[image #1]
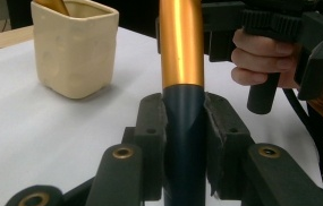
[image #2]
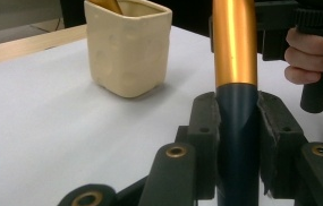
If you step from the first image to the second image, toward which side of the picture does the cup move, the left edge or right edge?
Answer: right edge
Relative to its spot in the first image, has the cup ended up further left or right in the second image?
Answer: right
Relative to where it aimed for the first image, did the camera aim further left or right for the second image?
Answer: left
